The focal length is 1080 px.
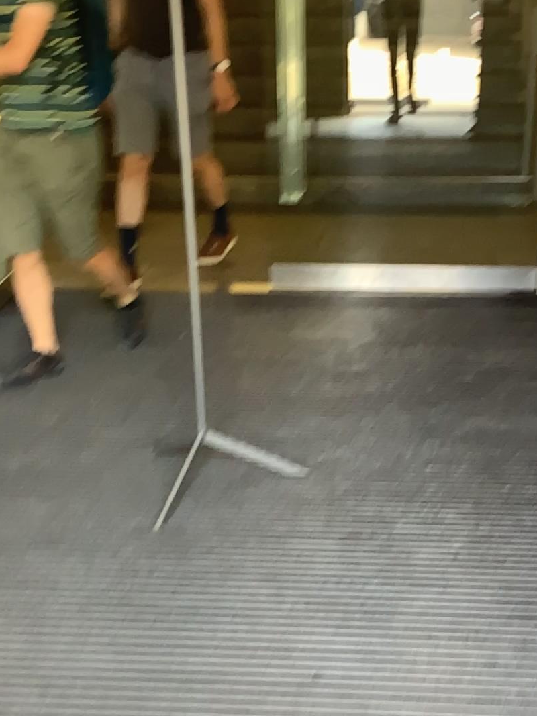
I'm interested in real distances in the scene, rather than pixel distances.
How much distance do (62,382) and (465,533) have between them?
1730mm

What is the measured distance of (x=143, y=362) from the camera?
4.12 metres

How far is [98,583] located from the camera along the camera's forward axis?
2.67 meters

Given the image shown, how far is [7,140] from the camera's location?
12.7 ft

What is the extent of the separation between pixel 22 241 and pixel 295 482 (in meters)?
1.47

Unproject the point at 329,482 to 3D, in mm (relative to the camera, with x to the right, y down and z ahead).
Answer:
(181, 369, 3143)

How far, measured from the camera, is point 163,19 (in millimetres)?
4883

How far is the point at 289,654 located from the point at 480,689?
430 millimetres

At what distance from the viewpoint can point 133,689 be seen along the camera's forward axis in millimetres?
2267

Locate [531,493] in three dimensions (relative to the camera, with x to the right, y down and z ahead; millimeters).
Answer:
(755, 388, 3045)

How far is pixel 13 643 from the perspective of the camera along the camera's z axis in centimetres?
243

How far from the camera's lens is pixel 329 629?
2452 millimetres

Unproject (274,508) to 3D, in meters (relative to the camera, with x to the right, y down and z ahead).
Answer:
(0.02, 0.42, 3.01)

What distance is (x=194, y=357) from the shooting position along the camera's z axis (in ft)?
10.5

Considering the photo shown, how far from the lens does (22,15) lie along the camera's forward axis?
3.85 m
